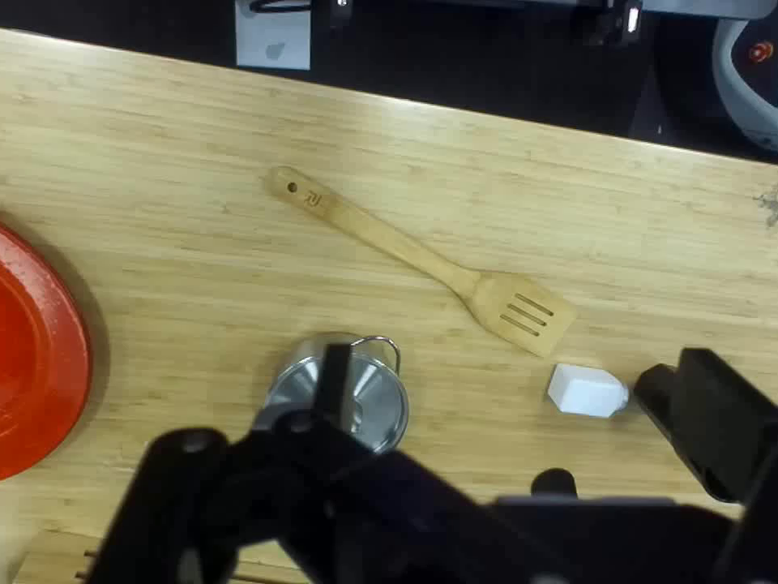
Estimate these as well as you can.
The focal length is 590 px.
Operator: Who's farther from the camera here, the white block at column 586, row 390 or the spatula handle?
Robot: the white block
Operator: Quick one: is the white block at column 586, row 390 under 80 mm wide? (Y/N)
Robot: Y
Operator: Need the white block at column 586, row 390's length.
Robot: 75 mm
